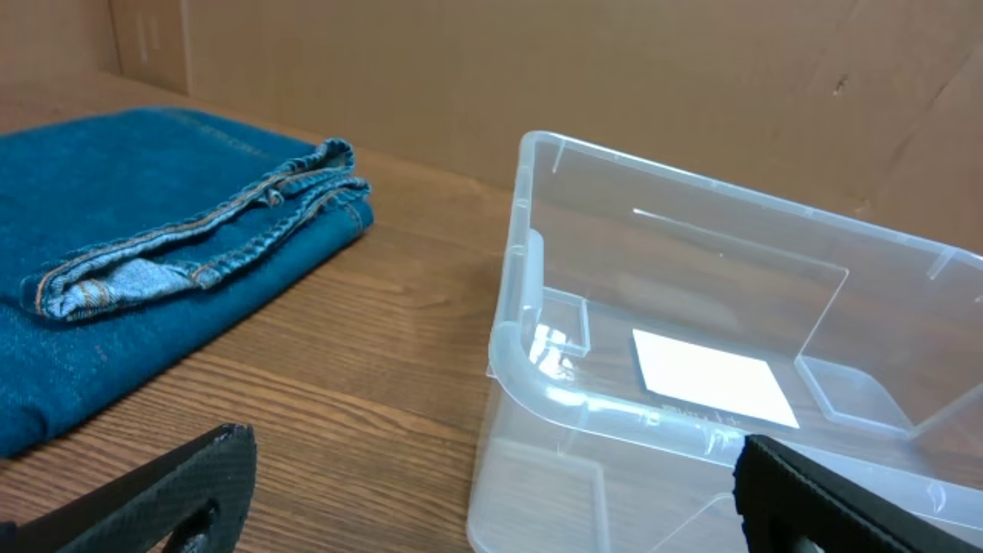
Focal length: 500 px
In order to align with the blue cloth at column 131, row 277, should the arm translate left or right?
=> Left.
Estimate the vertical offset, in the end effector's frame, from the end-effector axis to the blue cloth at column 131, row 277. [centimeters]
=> Down: 4.4 cm.
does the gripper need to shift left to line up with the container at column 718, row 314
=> No.
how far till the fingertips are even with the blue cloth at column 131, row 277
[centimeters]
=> 16.7 cm.
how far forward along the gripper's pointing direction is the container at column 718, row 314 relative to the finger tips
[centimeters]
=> 30.8 cm.
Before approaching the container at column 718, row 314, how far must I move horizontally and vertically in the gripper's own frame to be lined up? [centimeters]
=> Right: 19.7 cm, down: 14.8 cm.
